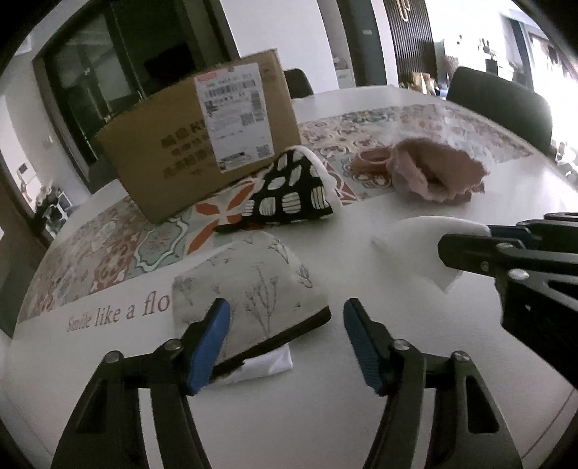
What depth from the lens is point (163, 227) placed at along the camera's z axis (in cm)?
26.1

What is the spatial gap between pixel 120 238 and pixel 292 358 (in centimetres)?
32.6

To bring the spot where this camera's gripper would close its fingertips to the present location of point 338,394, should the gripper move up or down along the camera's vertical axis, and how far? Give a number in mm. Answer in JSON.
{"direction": "down", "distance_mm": 47}

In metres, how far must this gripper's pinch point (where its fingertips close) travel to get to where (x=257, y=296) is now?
0.019

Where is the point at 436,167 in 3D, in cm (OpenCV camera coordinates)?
(13.4, -7.0, 15.5)

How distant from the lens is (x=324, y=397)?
10.0 cm

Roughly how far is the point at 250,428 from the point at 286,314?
0.075m

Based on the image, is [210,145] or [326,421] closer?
[326,421]

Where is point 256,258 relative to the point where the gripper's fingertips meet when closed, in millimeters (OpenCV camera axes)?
(-19, -26, 16)

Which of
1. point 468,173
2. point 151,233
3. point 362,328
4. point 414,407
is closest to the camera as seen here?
point 414,407

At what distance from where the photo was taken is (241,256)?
5.82 inches

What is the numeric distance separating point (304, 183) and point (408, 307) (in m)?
0.115

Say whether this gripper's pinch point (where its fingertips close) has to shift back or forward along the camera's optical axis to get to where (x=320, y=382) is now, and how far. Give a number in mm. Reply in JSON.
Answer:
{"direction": "back", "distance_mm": 23}

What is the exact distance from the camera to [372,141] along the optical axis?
281mm

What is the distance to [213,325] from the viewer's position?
0.284 feet

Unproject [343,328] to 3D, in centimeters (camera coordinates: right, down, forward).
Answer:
(3.5, 5.0, 12.6)

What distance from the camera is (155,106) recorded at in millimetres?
174

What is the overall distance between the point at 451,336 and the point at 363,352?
70mm

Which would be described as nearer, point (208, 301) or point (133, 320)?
point (208, 301)

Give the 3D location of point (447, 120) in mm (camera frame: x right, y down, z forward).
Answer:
(324, -253, 307)

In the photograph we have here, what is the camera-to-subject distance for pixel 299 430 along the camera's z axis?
0.294 ft

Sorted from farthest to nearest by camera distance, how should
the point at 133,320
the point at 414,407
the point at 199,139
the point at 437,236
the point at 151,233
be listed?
the point at 151,233 → the point at 199,139 → the point at 133,320 → the point at 437,236 → the point at 414,407

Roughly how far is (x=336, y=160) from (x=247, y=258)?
7.28 inches

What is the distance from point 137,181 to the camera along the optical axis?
0.216m

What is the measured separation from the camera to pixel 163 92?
0.167 m

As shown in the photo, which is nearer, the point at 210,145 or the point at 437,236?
the point at 437,236

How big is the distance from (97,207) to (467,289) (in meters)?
0.793
